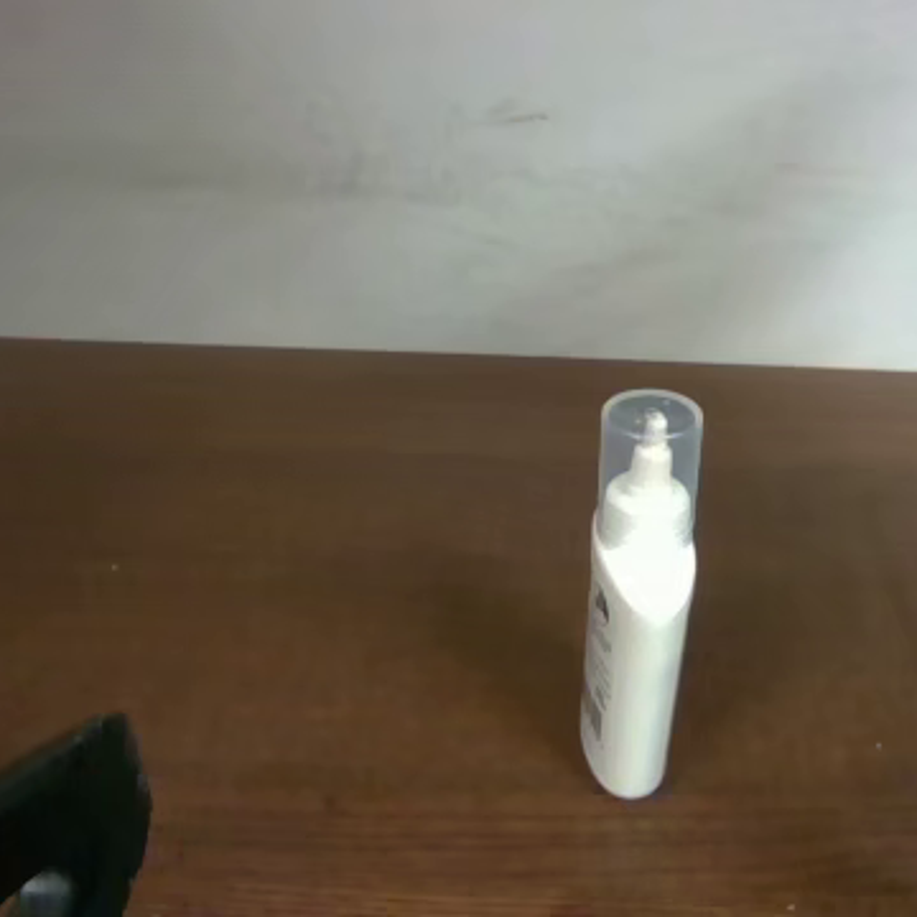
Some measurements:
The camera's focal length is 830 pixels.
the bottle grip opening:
1 inch
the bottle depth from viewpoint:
10 inches
